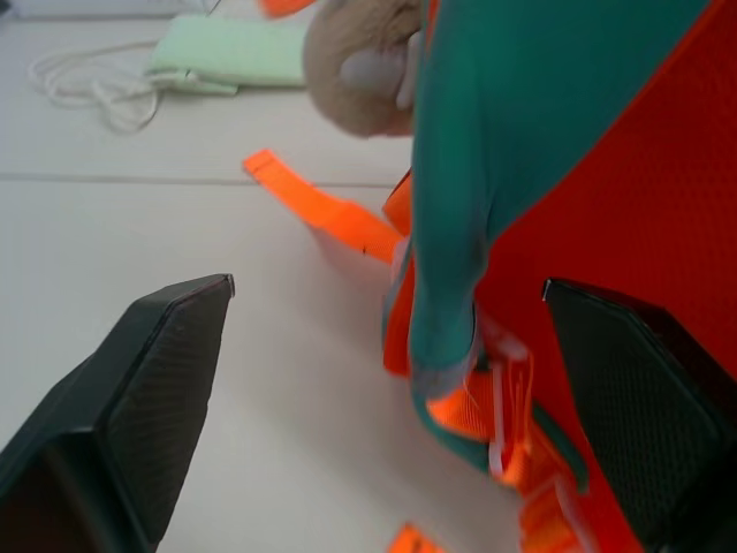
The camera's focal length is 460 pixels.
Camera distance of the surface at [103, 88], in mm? 415 mm
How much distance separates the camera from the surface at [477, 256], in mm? 96 mm
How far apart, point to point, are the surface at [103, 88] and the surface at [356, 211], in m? 0.292 m
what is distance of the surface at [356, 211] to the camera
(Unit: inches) 11.9 in
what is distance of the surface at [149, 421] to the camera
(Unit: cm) 6.3 cm
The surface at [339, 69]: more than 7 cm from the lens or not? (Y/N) Y
